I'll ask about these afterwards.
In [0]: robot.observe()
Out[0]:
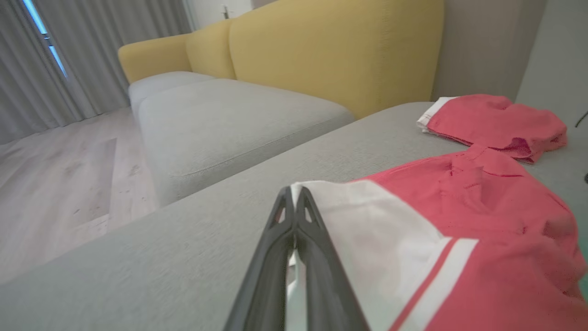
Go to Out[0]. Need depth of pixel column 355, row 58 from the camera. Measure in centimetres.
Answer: 62.8 cm from the camera.
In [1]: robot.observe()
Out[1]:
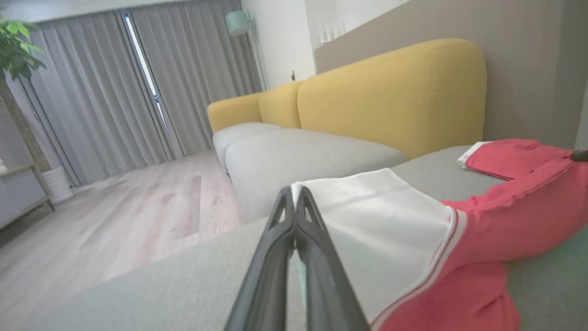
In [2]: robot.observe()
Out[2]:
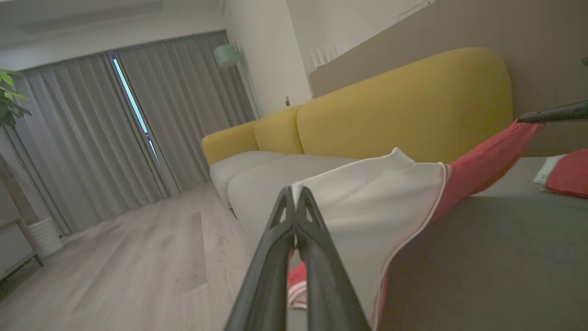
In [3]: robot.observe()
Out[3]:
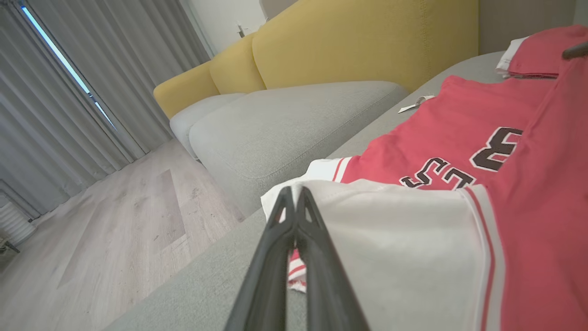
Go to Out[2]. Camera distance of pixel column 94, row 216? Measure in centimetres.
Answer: Estimated at 281.6 cm.
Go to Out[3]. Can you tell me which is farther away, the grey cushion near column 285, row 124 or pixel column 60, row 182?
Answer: Pixel column 60, row 182 sits farther back.
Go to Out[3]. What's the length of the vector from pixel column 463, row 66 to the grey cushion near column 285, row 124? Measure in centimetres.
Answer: It comes to 43.6 cm.
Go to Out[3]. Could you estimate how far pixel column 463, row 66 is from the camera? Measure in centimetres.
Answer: That's 48.8 cm.
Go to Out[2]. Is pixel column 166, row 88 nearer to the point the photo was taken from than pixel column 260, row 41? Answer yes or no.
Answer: no
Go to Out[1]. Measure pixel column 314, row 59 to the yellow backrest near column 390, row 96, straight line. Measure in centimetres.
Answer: It's about 120.1 cm.
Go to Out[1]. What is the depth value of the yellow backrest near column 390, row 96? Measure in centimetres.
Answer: Depth: 82.4 cm.
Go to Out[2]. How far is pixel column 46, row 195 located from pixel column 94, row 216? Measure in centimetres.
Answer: Best guess: 57.8 cm.
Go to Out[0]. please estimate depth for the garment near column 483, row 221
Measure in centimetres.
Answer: Approximately 16.9 cm.
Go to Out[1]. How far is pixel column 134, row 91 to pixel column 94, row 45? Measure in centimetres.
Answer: About 66.9 cm, straight-line.
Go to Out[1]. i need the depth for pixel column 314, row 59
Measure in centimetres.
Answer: I'd say 181.7 cm.
